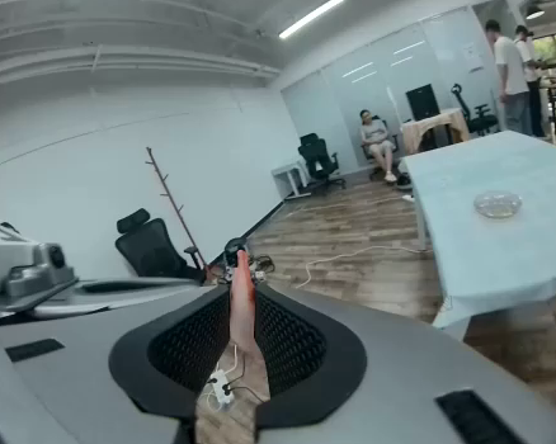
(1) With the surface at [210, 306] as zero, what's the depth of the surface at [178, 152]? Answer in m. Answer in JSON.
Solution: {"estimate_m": 1.74}
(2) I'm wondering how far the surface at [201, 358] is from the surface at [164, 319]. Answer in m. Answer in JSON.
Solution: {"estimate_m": 0.03}
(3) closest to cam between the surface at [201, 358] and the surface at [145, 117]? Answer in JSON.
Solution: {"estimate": "surface at [201, 358]"}
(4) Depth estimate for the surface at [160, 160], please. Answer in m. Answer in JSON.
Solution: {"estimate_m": 1.67}
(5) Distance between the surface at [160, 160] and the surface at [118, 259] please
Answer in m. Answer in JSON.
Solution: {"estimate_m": 1.05}
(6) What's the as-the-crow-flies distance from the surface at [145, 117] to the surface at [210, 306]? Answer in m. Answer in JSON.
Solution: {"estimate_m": 2.26}
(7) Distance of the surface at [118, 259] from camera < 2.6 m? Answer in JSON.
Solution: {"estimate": true}
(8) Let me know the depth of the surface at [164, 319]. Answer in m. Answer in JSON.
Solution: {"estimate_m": 0.07}
